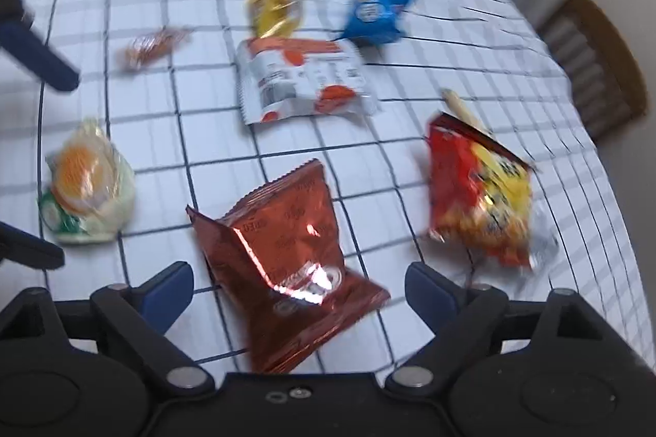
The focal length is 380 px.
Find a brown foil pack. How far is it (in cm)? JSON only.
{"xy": [273, 253], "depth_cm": 19.1}
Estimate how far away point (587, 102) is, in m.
0.885
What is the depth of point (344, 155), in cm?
28.1
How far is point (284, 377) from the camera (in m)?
0.058
